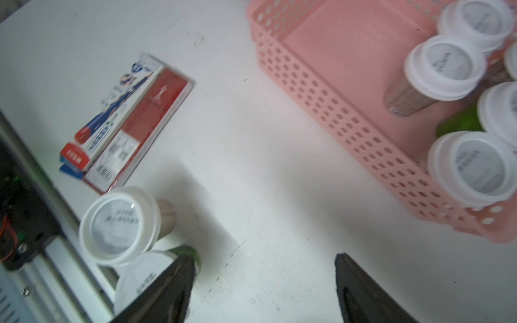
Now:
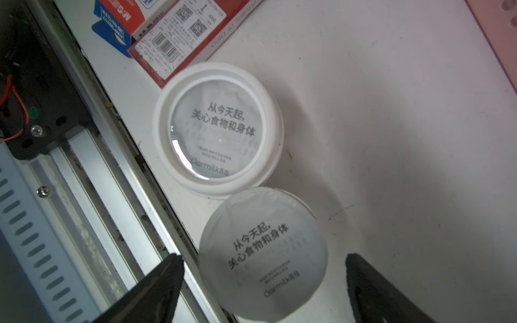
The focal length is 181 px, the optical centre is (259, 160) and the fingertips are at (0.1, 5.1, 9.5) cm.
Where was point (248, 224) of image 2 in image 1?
[143, 276]
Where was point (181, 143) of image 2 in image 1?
[100, 238]
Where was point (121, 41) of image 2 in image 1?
[77, 174]
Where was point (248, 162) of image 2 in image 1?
[135, 239]
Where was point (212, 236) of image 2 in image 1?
[122, 289]
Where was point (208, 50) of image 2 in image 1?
[132, 166]
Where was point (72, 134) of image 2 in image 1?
[47, 243]
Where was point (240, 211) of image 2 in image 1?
[136, 270]
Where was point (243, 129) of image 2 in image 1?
[133, 221]
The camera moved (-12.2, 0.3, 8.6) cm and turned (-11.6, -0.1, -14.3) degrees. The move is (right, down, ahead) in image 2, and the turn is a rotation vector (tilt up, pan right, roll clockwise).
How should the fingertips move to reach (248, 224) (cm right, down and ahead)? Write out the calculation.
Match in image 1: (143, 276)
Lens distortion: small
Without the rotation = (143, 276) rotated by (11.6, 0.1, 14.3) degrees = (134, 202)
Shift in x = 134 - 248 = -114 px
Pixels from centre = 134 - 259 = -125 px
Depth = (focal length * move right - pixels from centre * move ahead) / shift = (181 * (-12.2) - (-125) * 8.6) / (-114) = (-2208.2 - (-1075)) / (-114) = -1133.2 / (-114) = 9.9 cm
Right of the camera ≈ -0.6 cm
Down from the camera ≈ 3.3 cm
Offset = (right, down, depth) - fingertips = (-0.6, 3.3, 9.9) - (0.1, 5.1, 9.5) = (-0.7, -1.8, 0.4) cm
Would the fingertips close on that exact spot? maybe
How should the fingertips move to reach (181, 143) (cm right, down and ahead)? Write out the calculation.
Match in image 1: (100, 238)
Lens distortion: small
Without the rotation = (100, 238) rotated by (11.6, 0.1, 14.3) degrees = (98, 159)
Shift in x = 98 - 181 = -83 px
Pixels from centre = 98 - 259 = -161 px
Depth = (focal length * move right - pixels from centre * move ahead) / shift = (181 * (-12.2) - (-161) * 8.6) / (-83) = (-2208.2 - (-1384.6)) / (-83) = -823.6 / (-83) = 9.9 cm
Right of the camera = (x - centre x) * depth / focal length = (181 - 259) * 9.9 / 181 = -4.3 cm
Down from the camera = (y - centre y) * depth / focal length = (143 - 160) * 9.9 / 181 = -0.9 cm
Offset = (right, down, depth) - fingertips = (-4.3, -0.9, 9.9) - (0.1, 5.1, 9.5) = (-4.4, -6.0, 0.4) cm
Would the fingertips close on that exact spot? no
